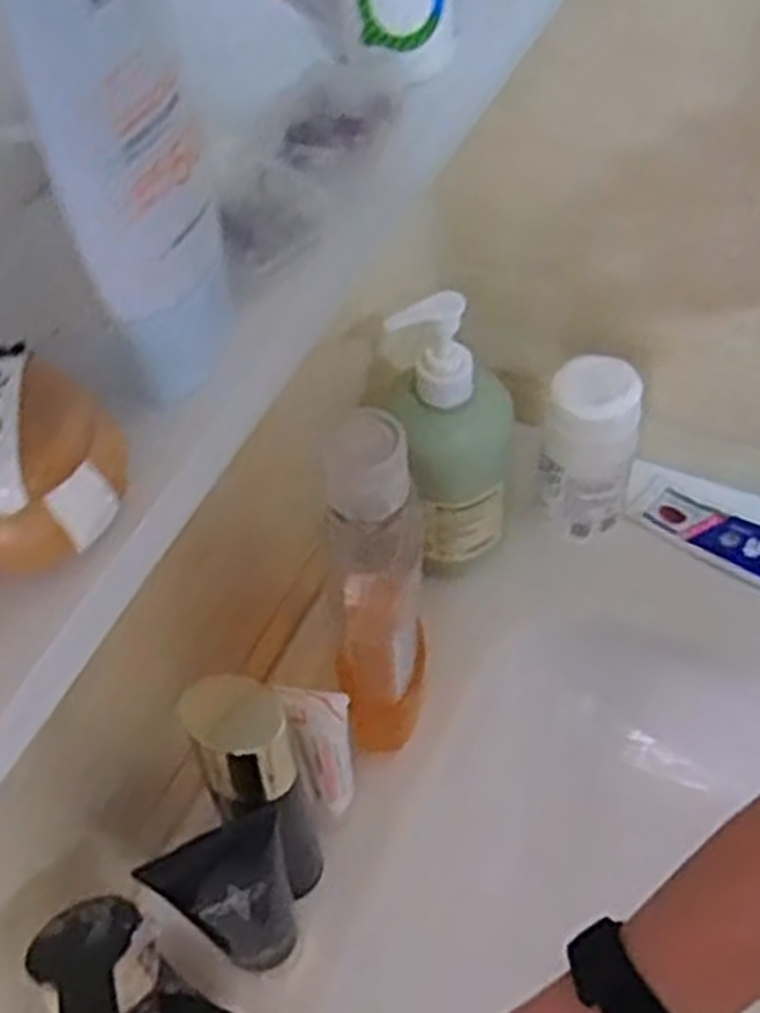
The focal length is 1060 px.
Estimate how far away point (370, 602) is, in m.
0.502
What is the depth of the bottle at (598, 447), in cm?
64.1
